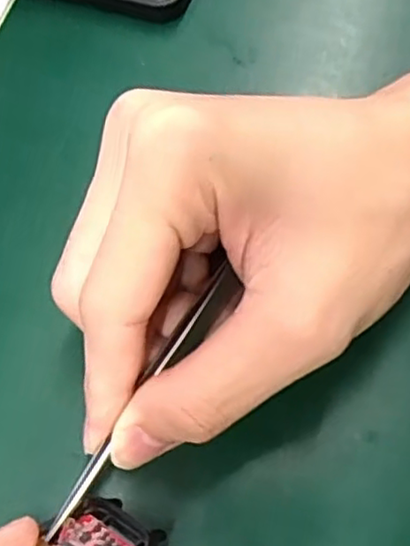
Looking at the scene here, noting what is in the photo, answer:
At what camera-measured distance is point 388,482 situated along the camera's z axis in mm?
205

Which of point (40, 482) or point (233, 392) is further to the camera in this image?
point (40, 482)

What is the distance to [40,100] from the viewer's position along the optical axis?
0.267 metres

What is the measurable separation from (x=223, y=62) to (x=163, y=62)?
0.084ft

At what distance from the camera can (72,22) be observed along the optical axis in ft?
0.938

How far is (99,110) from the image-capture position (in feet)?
0.870

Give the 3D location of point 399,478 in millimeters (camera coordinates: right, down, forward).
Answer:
(59, 63, 205)

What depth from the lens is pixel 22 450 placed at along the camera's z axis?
206 mm

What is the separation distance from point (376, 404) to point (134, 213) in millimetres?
106

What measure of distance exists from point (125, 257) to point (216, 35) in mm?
157

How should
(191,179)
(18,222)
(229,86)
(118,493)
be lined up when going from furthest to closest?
(229,86), (18,222), (118,493), (191,179)

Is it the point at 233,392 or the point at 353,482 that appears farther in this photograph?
the point at 353,482

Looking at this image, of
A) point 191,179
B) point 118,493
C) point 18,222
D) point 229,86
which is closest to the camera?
point 191,179

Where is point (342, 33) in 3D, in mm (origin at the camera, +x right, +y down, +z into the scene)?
(58, -102, 283)

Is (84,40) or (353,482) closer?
(353,482)

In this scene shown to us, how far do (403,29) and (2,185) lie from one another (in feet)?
0.600

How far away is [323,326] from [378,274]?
0.070 ft

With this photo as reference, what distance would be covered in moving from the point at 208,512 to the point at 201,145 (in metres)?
0.112

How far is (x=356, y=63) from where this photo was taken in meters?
0.279

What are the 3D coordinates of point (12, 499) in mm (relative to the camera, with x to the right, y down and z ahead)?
(-59, 70, 200)

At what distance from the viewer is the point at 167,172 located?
0.160m

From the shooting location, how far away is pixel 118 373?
178 mm

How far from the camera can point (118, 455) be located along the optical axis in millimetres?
187
